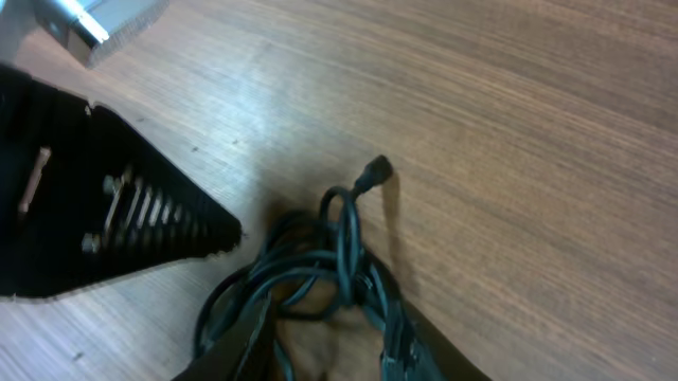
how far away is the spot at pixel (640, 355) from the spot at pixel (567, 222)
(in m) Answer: 0.078 m.
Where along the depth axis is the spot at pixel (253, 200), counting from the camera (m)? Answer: 0.245 m.
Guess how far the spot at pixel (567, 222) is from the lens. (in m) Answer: 0.211 m.
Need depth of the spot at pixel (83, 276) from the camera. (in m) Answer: 0.116 m.
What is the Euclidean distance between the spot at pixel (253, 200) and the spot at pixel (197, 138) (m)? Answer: 0.071 m.
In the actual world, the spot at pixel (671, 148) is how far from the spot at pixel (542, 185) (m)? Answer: 0.081 m.
